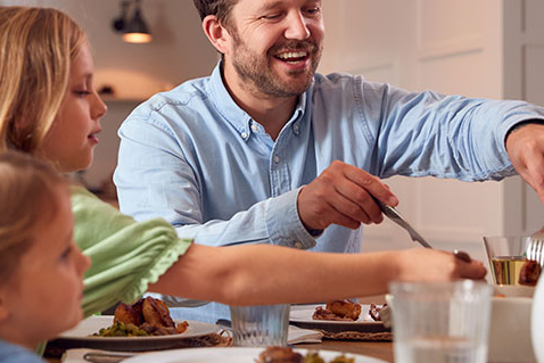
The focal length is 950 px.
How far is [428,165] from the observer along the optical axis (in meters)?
2.01

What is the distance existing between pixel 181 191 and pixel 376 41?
3174mm

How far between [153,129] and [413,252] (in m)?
0.89

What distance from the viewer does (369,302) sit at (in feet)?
6.02

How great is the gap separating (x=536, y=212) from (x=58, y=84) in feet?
9.97

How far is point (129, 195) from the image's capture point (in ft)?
5.83

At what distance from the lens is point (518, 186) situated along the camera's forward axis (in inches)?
151

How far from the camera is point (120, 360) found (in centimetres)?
110

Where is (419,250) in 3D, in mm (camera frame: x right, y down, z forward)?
(166, 78, 1089)

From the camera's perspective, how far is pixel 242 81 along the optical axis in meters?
2.02

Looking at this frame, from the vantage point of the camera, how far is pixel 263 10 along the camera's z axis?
2.04 metres

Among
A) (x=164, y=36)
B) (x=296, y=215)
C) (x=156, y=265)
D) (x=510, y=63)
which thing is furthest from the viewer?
(x=164, y=36)

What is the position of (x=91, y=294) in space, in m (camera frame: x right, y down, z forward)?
(-0.21, 0.13, 1.11)

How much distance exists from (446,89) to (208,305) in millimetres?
2696

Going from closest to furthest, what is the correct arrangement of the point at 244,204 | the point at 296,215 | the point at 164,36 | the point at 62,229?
the point at 62,229 < the point at 296,215 < the point at 244,204 < the point at 164,36

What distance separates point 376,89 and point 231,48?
13.1 inches

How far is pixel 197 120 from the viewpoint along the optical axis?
1955 mm

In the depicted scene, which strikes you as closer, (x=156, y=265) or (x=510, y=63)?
(x=156, y=265)

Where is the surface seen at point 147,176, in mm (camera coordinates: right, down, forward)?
(-232, -8, 1758)

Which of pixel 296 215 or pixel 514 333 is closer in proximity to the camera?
pixel 514 333

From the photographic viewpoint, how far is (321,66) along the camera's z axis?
5300 mm

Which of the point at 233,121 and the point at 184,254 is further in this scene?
the point at 233,121

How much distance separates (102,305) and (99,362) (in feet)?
0.26
